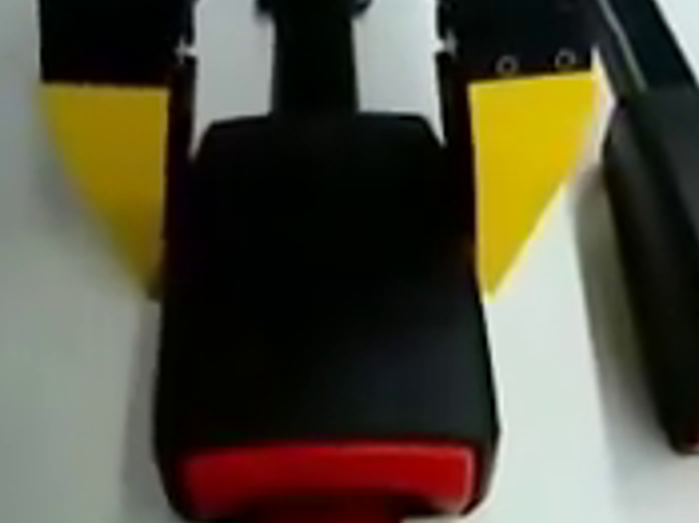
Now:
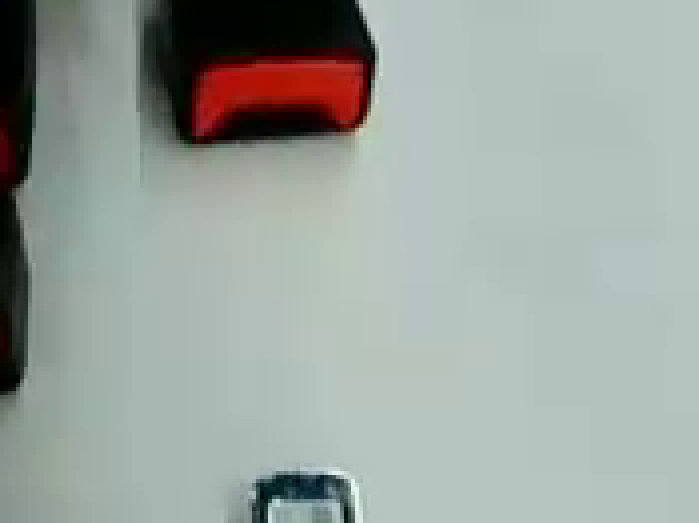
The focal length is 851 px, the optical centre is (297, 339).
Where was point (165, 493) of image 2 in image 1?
out of view
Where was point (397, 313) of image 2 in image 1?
out of view
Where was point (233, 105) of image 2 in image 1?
out of view
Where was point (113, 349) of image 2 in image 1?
out of view
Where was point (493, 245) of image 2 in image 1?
out of view
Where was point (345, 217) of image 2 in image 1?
out of view
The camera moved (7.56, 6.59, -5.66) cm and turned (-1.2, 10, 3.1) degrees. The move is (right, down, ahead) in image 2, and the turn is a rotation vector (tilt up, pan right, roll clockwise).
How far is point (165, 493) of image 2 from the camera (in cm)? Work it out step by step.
In image 1: out of view, so can't triangulate
Depth ≈ 17.9 cm
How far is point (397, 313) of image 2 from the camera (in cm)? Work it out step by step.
In image 1: out of view, so can't triangulate
Depth ≈ 20.6 cm
